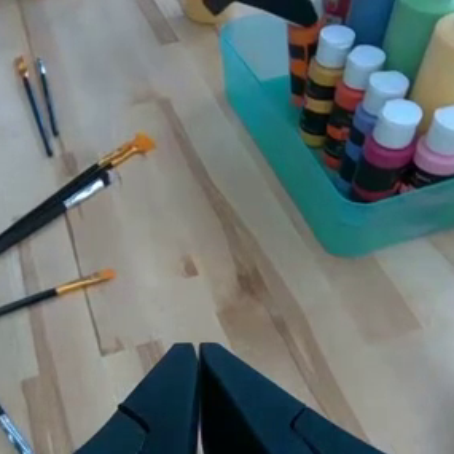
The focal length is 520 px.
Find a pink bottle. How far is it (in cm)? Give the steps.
Position in the image: (389, 147)
Edge pixels: (365, 143), (410, 161)
Apparent size = √((410 − 365)² + (161 − 143)²) = 48 px
Real size ≈ 3.2 cm
Distance from the camera = focal length × real size / apparent size = 520 × 3.2 / 48 = 34.7 cm
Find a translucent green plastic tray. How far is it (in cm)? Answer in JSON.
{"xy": [357, 228], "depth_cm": 36.2}
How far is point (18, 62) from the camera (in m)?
0.57
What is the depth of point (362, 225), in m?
0.36
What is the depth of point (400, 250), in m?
0.39
